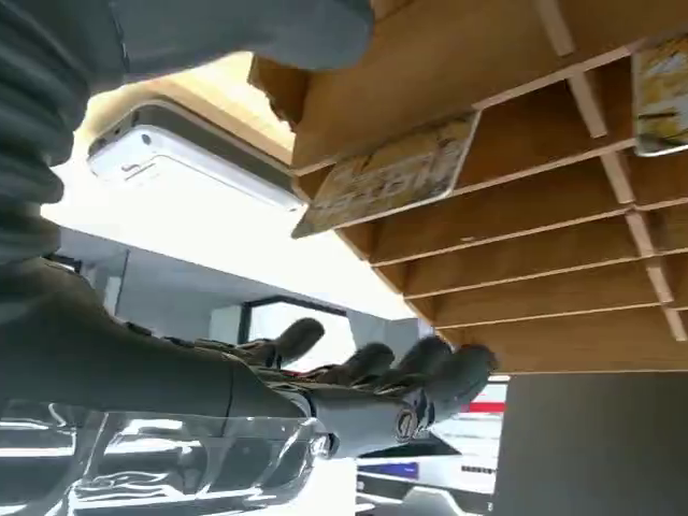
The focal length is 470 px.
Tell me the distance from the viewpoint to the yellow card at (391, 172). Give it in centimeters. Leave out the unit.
12.7

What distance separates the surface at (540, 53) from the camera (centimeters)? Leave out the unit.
11.0

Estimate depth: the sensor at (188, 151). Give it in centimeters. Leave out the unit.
26.4

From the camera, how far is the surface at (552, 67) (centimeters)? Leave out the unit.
10.7

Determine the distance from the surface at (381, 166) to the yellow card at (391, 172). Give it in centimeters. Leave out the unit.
0.8

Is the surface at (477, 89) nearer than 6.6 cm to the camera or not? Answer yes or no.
No.

